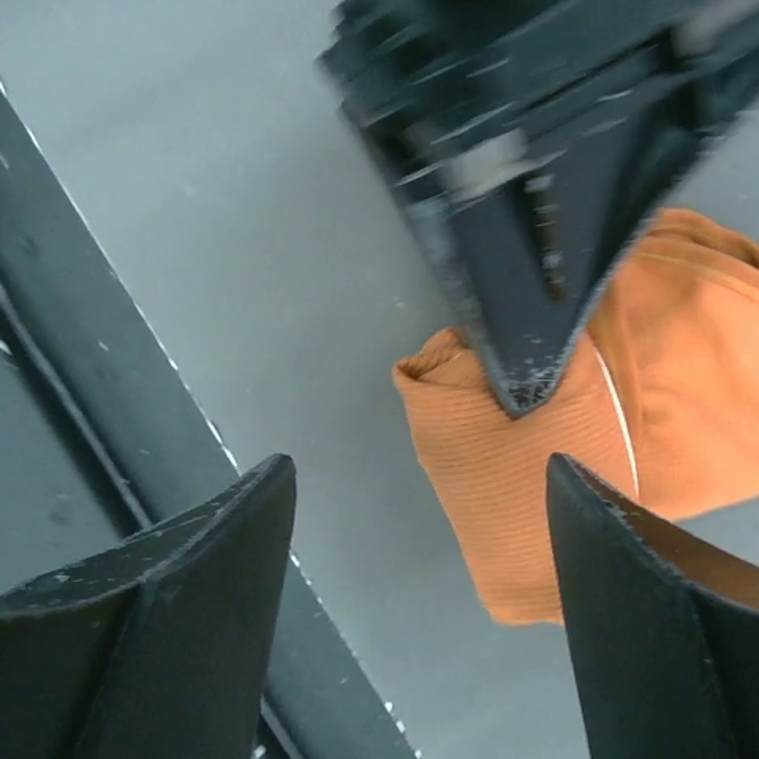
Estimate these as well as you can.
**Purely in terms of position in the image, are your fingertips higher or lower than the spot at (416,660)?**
The fingertips are higher in the image.

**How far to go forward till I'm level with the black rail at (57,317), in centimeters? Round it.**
Roughly 6 cm ahead of the tips.

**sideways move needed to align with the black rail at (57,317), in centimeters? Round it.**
Probably 12 cm left.

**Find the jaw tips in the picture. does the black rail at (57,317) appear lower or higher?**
In the picture, the black rail at (57,317) appears higher than the jaw tips.

